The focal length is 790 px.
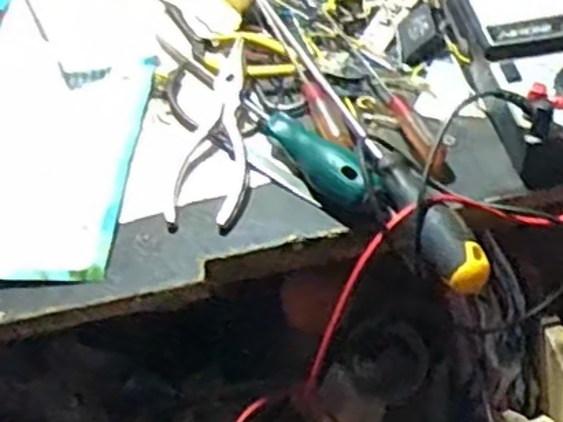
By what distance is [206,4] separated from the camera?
586mm

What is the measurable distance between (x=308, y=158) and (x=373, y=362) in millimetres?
156

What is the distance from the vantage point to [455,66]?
538 millimetres

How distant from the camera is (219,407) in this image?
55.5 cm

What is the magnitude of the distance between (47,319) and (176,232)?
0.277ft

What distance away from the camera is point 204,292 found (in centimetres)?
44.6

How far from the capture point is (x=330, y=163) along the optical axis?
1.487 ft

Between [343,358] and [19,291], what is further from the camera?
[343,358]

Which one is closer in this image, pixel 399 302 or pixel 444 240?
pixel 444 240

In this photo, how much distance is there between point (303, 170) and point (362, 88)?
8.9 cm

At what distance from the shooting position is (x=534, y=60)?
47.7 centimetres

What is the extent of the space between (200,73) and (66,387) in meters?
0.228

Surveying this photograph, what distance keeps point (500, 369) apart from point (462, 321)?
2.21 inches

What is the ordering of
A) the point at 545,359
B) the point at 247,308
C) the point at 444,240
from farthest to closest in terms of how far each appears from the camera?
the point at 247,308, the point at 545,359, the point at 444,240

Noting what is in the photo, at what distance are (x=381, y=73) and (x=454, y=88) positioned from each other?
53 millimetres

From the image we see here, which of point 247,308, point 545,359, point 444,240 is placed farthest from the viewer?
point 247,308

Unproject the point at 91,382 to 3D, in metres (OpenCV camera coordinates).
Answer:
(-0.118, 0.106, 0.502)

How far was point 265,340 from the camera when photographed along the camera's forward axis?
0.558 metres

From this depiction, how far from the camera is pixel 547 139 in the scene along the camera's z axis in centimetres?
43.8

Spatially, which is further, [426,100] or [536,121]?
[426,100]

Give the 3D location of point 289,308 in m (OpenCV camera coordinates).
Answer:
(0.006, 0.068, 0.556)

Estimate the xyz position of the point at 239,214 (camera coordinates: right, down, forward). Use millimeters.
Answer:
(-25, 2, 466)

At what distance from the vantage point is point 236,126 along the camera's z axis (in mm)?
504
